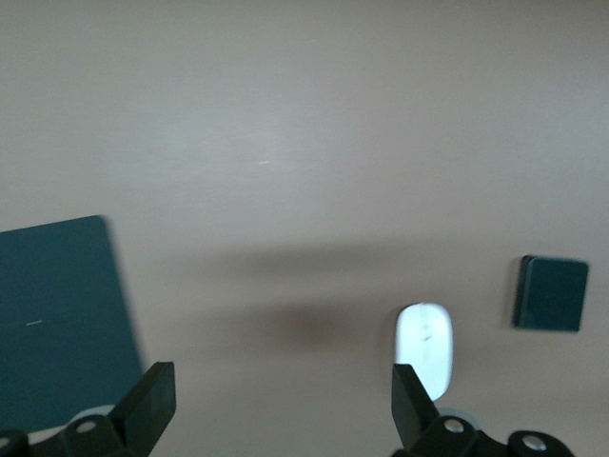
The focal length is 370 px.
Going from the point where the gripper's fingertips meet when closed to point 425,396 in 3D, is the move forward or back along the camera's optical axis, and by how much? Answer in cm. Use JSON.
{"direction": "back", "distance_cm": 4.3}

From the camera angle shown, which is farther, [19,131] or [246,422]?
[246,422]

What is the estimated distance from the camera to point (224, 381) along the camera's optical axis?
40.1 cm

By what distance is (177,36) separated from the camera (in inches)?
13.78

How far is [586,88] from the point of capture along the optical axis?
0.390 meters

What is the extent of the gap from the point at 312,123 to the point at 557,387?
0.421 metres

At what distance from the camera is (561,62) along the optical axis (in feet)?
1.261

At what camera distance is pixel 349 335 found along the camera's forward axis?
0.407 metres

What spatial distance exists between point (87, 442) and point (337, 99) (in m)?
0.344

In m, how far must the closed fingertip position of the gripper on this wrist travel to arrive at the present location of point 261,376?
0.262

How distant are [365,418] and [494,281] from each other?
214mm

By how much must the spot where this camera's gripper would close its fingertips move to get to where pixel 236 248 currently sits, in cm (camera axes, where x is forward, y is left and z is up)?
(21.8, 6.3, 4.5)

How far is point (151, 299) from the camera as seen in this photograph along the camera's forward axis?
383mm

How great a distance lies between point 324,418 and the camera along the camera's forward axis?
1.369ft

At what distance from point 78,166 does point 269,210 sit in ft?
0.629

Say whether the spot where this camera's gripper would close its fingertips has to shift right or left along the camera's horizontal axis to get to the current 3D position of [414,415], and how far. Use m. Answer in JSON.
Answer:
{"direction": "right", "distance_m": 0.044}

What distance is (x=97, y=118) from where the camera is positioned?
0.354m

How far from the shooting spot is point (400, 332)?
39.8 centimetres

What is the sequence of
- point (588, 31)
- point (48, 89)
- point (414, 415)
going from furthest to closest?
point (588, 31) > point (48, 89) > point (414, 415)

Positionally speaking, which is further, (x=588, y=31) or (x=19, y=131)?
(x=588, y=31)

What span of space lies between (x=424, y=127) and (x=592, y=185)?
204 mm

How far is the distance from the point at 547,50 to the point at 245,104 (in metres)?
0.319

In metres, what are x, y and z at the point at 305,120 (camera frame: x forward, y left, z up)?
(0.371, 0.002, 0.113)

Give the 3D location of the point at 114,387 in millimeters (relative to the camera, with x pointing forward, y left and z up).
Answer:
(391, 206, -165)

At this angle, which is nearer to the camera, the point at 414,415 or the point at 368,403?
the point at 414,415

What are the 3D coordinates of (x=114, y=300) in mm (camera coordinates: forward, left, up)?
(379, 199, -70)

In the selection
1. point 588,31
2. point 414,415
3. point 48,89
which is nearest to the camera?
point 414,415
